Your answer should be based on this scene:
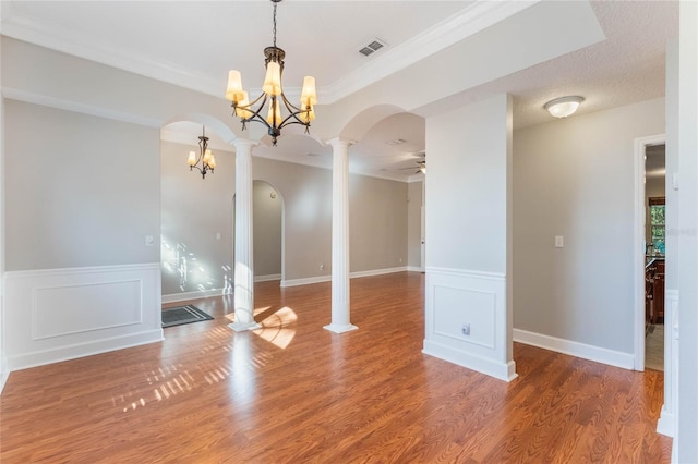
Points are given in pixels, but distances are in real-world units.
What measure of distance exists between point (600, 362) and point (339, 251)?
3.05m

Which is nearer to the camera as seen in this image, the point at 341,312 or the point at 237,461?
the point at 237,461

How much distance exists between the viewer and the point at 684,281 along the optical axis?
0.95m

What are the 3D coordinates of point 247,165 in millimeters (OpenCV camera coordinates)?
(-1423, -936, 4422)

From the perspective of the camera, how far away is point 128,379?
9.23ft

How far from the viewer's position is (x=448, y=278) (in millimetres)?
3270

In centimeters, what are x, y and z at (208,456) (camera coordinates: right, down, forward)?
(-81, 130, 183)

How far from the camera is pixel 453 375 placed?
9.50 feet

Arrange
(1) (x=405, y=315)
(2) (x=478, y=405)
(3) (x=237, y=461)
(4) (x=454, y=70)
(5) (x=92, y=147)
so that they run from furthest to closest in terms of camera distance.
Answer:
(1) (x=405, y=315)
(5) (x=92, y=147)
(4) (x=454, y=70)
(2) (x=478, y=405)
(3) (x=237, y=461)

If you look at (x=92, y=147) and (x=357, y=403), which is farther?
(x=92, y=147)

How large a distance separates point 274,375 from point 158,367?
116 cm

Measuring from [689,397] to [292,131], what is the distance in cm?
435

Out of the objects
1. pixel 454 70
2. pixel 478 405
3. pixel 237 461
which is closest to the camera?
pixel 237 461

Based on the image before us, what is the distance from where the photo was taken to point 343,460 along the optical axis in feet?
5.94

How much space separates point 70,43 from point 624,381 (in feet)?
19.4

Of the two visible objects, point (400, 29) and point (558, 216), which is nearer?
point (400, 29)

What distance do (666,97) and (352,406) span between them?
3.07 metres

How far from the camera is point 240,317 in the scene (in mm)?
4328

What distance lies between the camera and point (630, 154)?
3.02 m

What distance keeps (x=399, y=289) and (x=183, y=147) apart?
5.20 m

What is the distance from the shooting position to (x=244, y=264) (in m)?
4.40

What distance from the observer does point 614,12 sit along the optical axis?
6.19 ft

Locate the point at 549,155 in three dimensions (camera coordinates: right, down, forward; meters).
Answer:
(2.23, -0.86, 3.54)
